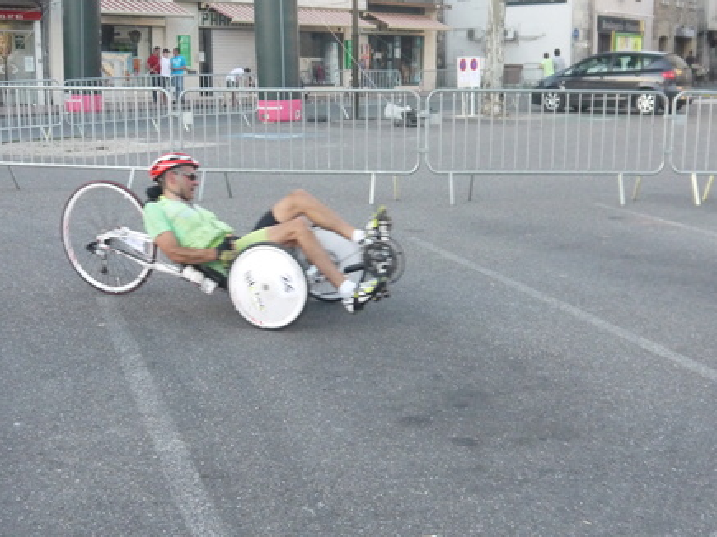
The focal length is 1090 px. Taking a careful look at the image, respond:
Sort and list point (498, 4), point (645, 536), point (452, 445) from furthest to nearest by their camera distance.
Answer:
point (498, 4) > point (452, 445) > point (645, 536)

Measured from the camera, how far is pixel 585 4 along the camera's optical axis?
1905 inches

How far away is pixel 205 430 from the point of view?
4812 millimetres

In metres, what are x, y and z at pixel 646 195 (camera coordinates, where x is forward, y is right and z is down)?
(12.44, 3.32, -0.84)

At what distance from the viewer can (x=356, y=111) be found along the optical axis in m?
11.8

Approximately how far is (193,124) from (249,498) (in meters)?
8.63

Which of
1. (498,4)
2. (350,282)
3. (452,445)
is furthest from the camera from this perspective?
(498,4)

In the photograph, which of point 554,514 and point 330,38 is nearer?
point 554,514

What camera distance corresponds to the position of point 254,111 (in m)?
12.5

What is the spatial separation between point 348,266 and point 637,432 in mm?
2325

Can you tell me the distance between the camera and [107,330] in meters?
6.50

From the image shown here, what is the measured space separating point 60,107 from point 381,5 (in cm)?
3377

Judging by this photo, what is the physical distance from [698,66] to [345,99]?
1992 inches

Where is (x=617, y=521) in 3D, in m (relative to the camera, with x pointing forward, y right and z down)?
(3.85, 0.92, 0.90)

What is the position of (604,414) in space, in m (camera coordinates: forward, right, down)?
(4.98, 1.13, 0.67)

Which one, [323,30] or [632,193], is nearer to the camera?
[632,193]

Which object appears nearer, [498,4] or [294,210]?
[294,210]

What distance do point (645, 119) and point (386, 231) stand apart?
6364 mm

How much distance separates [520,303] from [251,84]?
25173mm

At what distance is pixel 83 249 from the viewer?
7.35 metres

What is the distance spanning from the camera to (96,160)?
41.0 feet

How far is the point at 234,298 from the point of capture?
6415mm

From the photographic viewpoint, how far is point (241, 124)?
39.8 feet
